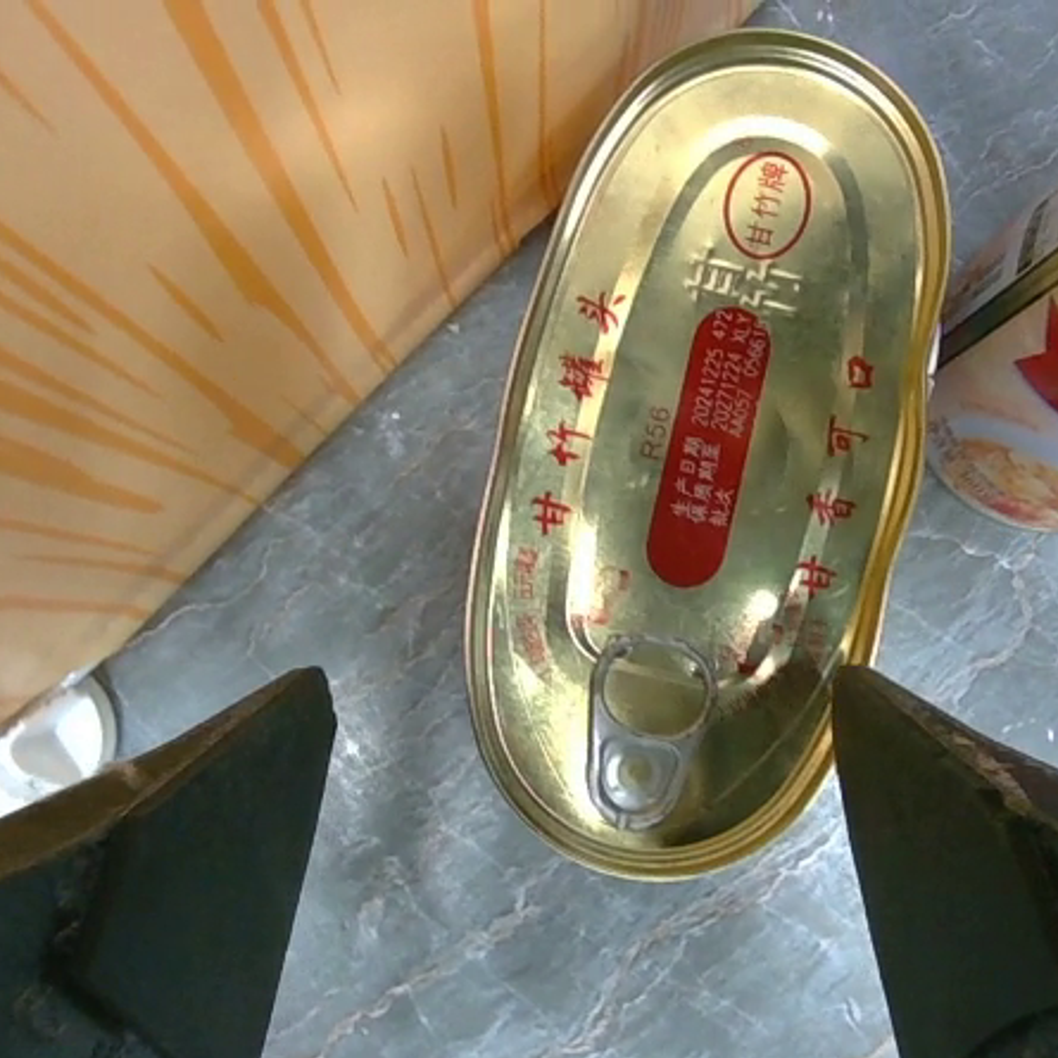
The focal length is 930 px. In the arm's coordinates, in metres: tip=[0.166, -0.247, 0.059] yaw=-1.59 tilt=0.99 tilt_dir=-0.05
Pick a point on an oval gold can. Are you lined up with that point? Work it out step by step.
Oval gold can: at (709, 445)
Going straight down, the gripper lands at: (573, 688)
Error right in the image ≈ 0.024 m
Error up in the image ≈ 0.041 m
Image right, in the arm's axes = (cos(yaw), sin(yaw)) = (cos(-1.59), sin(-1.59)) = (-0.019, -1.000)
Image up, in the arm's axes = (-sin(yaw), cos(yaw)) = (1.000, -0.019)
Move = error right * image right + error up * image up = 0.024 * (-0.019, -1.000) + 0.041 * (1.000, -0.019) = (0.041, -0.025) m
Target = tip + move = (0.166, -0.247) + (0.041, -0.025) = (0.207, -0.272) m
Length of the move = sqrt(0.041^2 + (-0.025)^2) = 0.048 m
Lined up (within 0.02 m)? 0.048 >= 0.02, so no
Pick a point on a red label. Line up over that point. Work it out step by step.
Red label: at (688, 524)
Going straight down, the gripper lands at: (573, 688)
Error right in the image ≈ 0.019 m
Error up in the image ≈ 0.028 m
Image right, in the arm's axes = (cos(yaw), sin(yaw)) = (cos(-1.59), sin(-1.59)) = (-0.019, -1.000)
Image up, in the arm's axes = (-sin(yaw), cos(yaw)) = (1.000, -0.019)
Move = error right * image right + error up * image up = 0.019 * (-0.019, -1.000) + 0.028 * (1.000, -0.019) = (0.028, -0.020) m
Target = tip + move = (0.166, -0.247) + (0.028, -0.020) = (0.194, -0.267) m
Length of the move = sqrt(0.028^2 + (-0.020)^2) = 0.034 m
Lined up already (within 0.02 m)? 0.034 >= 0.02, so no
